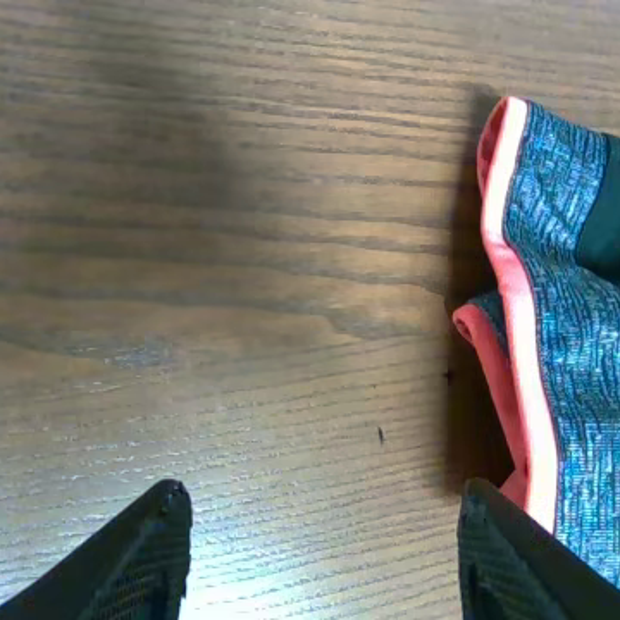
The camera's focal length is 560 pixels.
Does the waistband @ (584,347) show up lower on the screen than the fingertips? no
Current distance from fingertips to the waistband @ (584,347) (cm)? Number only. 13.9
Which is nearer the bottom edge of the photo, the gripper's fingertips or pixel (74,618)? pixel (74,618)
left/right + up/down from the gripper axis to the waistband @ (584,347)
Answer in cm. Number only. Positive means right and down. [9.5, 2.5]
